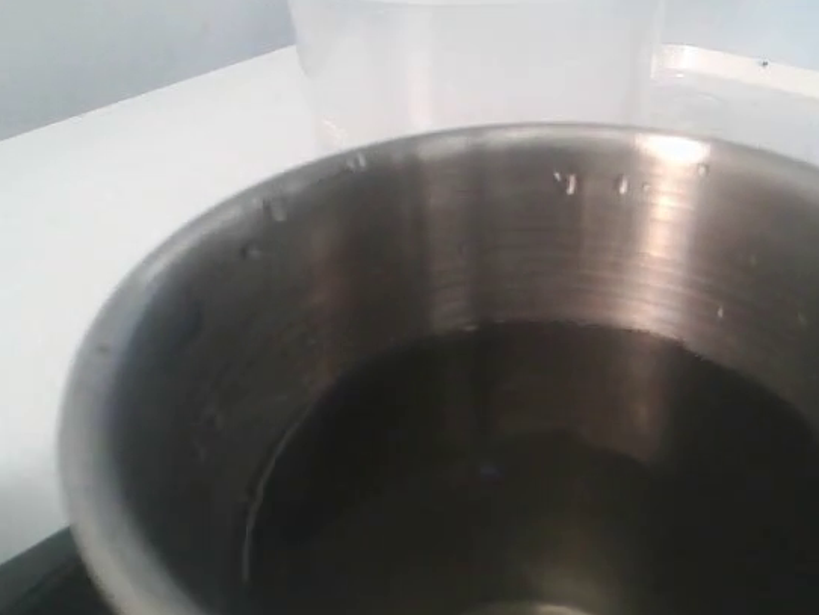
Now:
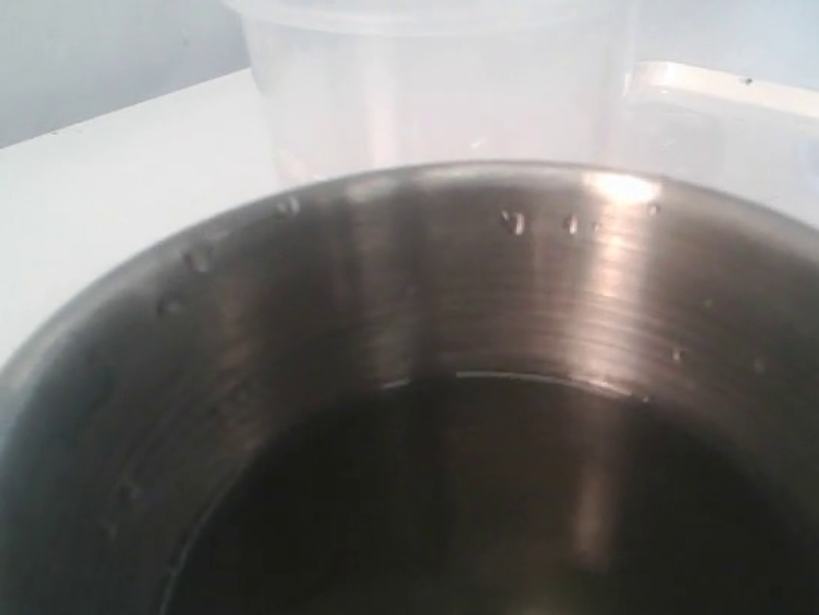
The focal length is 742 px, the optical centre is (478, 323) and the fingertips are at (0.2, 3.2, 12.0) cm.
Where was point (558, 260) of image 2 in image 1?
[607, 220]
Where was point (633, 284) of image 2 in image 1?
[680, 243]
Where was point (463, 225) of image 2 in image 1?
[519, 185]
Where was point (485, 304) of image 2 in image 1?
[536, 261]
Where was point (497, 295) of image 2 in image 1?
[547, 253]
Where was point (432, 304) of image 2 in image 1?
[489, 259]
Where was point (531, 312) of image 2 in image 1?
[579, 270]
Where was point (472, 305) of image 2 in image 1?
[524, 262]
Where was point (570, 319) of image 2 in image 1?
[616, 278]
